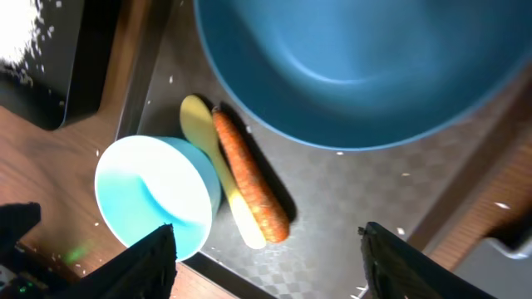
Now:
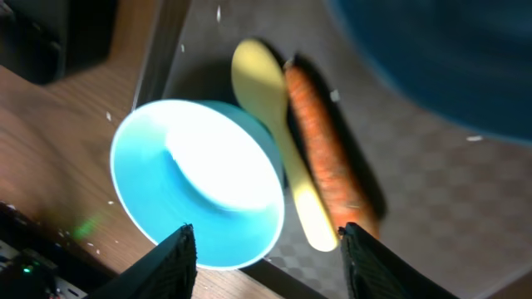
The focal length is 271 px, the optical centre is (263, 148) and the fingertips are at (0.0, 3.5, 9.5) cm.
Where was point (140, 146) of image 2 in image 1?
[117, 171]
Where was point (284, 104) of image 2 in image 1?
[215, 136]
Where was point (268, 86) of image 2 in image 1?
[203, 125]
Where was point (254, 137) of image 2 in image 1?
[191, 159]
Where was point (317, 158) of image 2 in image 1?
[236, 172]
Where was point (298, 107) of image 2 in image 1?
[222, 137]
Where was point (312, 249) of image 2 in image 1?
[249, 249]
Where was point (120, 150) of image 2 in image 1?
[101, 174]
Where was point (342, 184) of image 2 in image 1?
[254, 190]
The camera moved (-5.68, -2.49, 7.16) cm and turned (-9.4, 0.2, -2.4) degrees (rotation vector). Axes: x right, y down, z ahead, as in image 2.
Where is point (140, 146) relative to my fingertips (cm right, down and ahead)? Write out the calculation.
In image 1: (117, 171)
Lens distortion: small
Corrected for the turn = (117, 171) rotated by (9.4, -0.2, 2.4) degrees = (116, 120)
Disparity in y = 120 - 146 = -26 px
Pixels from centre = 120 - 148 = -28 px
Depth = (focal length * move down - pixels from centre * move ahead) / disparity = (271 * (-2.49) - (-28) * 7.16) / (-26) = (-674.79 - (-200.48)) / (-26) = -474.31 / (-26) = 18.2 cm
Right of the camera = (x - centre x) * depth / focal length = (140 - 263) * 18.2 / 271 = -8.3 cm
Down from the camera = (y - centre y) * depth / focal length = (146 - 148) * 18.2 / 271 = -0.1 cm
From the fingertips = (right, down, depth) - fingertips = (-8.3, -0.1, 18.2) - (0.0, 3.5, 9.5) = (-8.3, -3.6, 8.7) cm
Would closing now pinch that exact spot? no
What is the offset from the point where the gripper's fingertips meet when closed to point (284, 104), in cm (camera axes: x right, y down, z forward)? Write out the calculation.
In image 1: (215, 136)
Lens distortion: small
Corrected for the turn = (215, 136) rotated by (9.4, -0.2, 2.4) degrees = (214, 89)
Disparity in x = 214 - 284 = -70 px
Pixels from centre = 214 - 263 = -49 px
Depth = (focal length * move right - pixels from centre * move ahead) / disparity = (271 * (-5.68) - (-49) * 7.16) / (-70) = (-1539.28 - (-350.84)) / (-70) = -1188.44 / (-70) = 17.0 cm
Right of the camera = (x - centre x) * depth / focal length = (284 - 263) * 17.0 / 271 = 1.3 cm
Down from the camera = (y - centre y) * depth / focal length = (104 - 148) * 17.0 / 271 = -2.8 cm
From the fingertips = (right, down, depth) - fingertips = (1.3, -2.8, 17.0) - (0.0, 3.5, 9.5) = (1.3, -6.3, 7.5) cm
Would closing now pinch that exact spot? no
